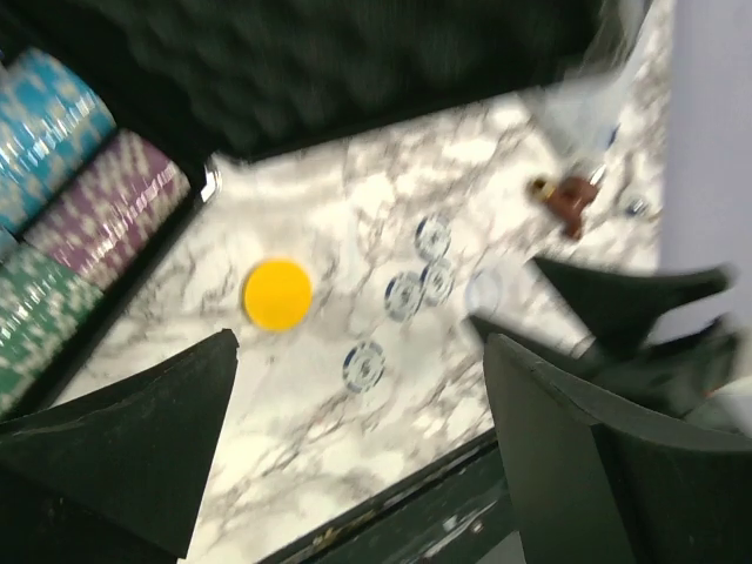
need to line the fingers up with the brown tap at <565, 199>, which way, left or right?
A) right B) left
A
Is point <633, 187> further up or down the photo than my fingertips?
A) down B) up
B
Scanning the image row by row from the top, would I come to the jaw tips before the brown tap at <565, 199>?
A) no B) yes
A
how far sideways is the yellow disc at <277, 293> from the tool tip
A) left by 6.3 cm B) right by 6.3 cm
A
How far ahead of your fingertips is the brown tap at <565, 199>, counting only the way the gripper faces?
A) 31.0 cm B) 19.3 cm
A
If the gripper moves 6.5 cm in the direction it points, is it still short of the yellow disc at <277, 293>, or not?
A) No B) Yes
B
